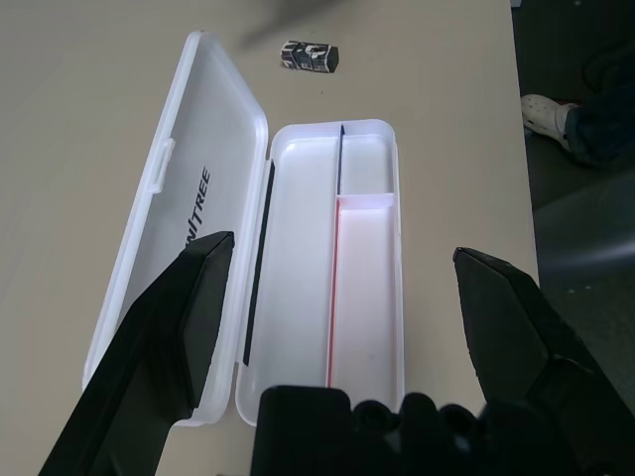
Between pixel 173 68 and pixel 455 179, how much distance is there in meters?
0.275

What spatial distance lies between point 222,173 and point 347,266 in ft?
0.300

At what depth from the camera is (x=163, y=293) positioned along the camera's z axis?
8.9cm

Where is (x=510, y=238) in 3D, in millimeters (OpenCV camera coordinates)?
(112, -1, 226)

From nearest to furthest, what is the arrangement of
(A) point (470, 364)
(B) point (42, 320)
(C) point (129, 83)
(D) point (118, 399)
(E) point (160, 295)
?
(D) point (118, 399) < (E) point (160, 295) < (A) point (470, 364) < (B) point (42, 320) < (C) point (129, 83)

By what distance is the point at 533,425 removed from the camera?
0.197 feet

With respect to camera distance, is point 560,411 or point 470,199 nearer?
point 560,411

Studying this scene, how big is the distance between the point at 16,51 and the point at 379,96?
41.2 centimetres

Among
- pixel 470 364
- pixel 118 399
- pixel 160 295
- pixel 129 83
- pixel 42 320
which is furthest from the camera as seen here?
pixel 129 83

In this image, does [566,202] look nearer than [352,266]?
No

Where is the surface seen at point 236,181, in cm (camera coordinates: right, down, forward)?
(-4.9, -3.6, 24.0)

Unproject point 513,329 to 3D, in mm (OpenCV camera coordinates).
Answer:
(44, 20, 87)

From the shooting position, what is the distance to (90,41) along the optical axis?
40.9 cm

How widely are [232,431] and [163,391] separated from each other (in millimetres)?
141

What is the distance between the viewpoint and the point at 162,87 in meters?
0.350

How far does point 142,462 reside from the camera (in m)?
0.073

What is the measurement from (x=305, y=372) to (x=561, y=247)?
324mm

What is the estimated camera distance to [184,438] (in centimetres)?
20.7

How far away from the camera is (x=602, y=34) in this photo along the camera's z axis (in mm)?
1233

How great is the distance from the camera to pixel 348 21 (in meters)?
0.344

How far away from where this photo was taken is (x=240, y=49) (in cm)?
35.6

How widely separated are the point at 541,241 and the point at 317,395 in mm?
427
